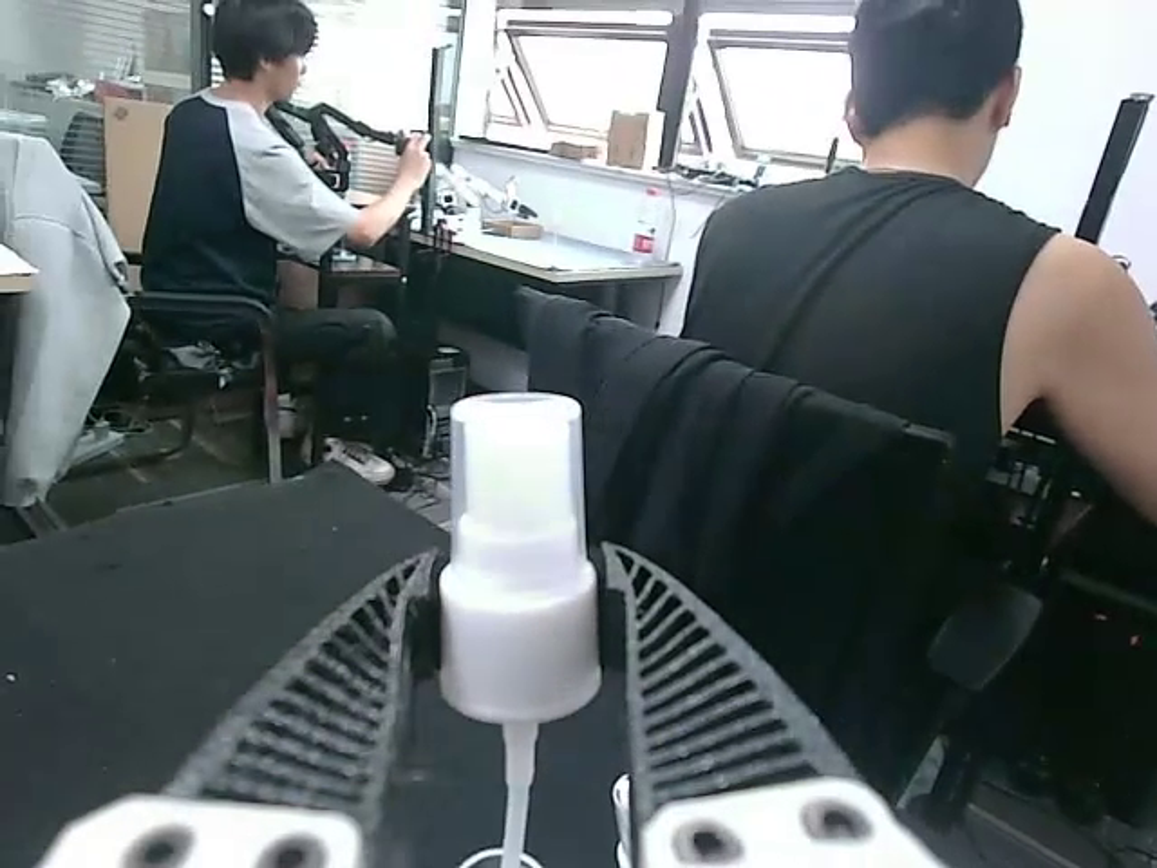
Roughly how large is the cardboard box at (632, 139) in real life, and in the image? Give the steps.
True span ~ 15.8 cm
Edges: (608, 137), (660, 142)
Span in the image = sqrt((660 - 608)**2 + (142 - 137)**2) = 52 px
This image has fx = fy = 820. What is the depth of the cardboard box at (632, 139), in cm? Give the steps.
Depth = focal length * true span / span in the image = 820 * 15.8 / 52 = 249.2 cm
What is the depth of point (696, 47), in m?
2.25
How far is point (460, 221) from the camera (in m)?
2.27
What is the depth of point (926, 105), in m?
0.72
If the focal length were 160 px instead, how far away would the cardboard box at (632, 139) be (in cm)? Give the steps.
Depth = focal length * true span / span in the image = 160 * 15.8 / 52 = 48.6 cm
